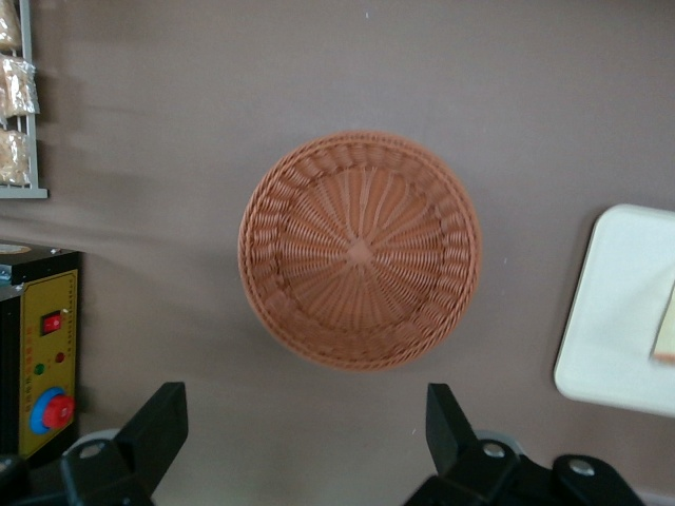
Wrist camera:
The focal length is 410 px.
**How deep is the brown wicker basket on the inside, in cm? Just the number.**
4.5

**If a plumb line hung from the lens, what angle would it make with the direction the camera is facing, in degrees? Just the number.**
9

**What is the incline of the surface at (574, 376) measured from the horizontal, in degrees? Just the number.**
1

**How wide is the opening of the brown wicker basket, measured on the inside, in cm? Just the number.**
27.4

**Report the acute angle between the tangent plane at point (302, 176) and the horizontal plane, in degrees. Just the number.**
54

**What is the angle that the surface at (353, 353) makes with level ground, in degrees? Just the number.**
53

